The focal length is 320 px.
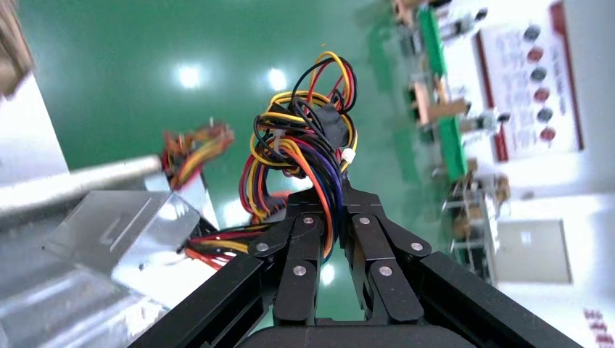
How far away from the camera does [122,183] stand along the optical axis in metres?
0.43

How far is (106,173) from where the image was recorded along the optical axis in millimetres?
423

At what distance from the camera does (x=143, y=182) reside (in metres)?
0.46

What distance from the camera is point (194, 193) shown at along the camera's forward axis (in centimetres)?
44.1

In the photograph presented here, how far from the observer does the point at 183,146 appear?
1.599ft
